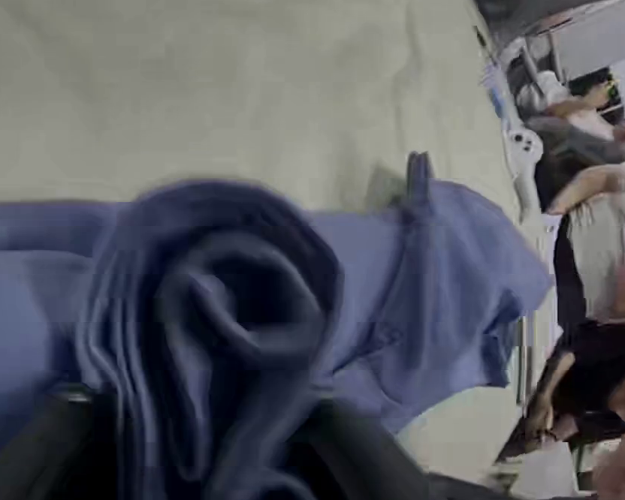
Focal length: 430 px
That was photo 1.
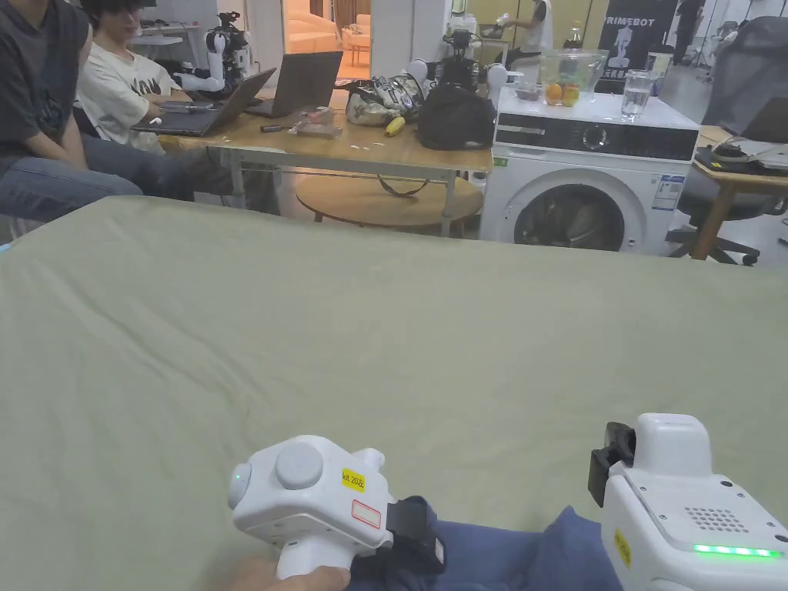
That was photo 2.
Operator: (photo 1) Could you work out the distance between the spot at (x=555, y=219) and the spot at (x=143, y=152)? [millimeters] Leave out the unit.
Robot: 1310
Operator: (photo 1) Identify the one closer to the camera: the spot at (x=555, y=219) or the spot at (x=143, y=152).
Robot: spot at (x=143, y=152)
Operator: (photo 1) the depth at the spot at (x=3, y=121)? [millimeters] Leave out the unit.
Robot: 89
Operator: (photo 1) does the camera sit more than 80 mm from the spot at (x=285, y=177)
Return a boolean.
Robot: True
